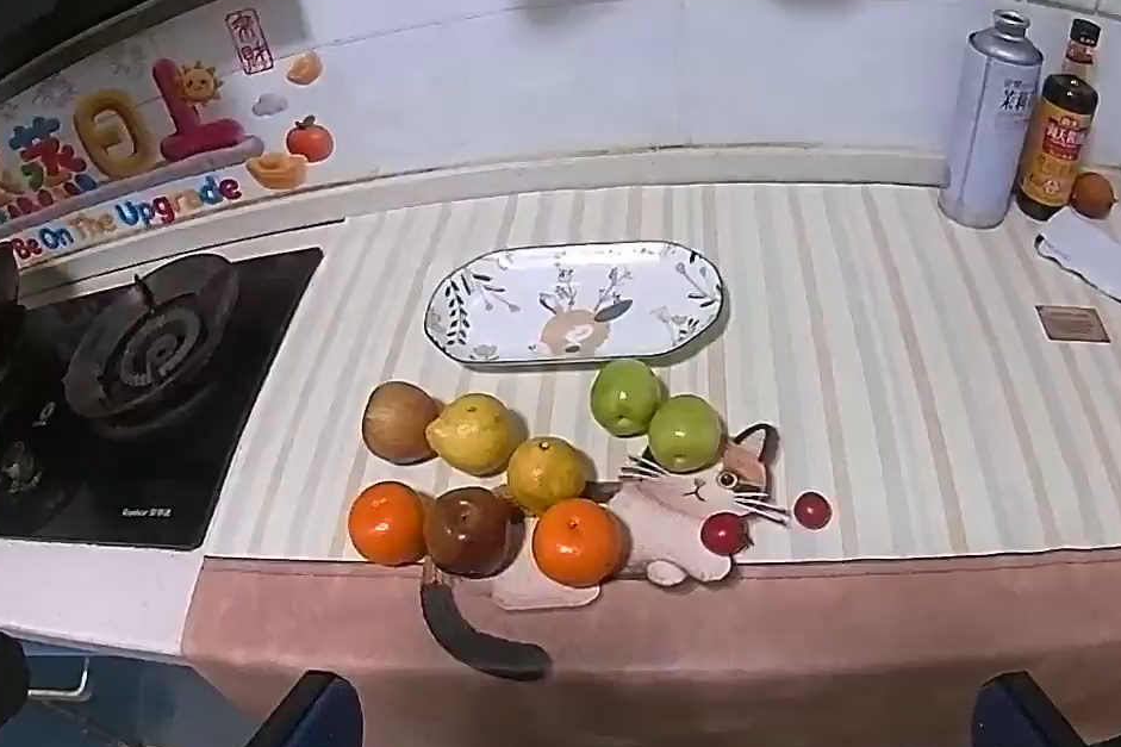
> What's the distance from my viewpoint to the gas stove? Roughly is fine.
656 mm
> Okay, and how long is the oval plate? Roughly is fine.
284 mm
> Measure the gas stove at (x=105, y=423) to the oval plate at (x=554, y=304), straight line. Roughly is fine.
539 mm
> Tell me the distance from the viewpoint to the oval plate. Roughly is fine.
696 mm
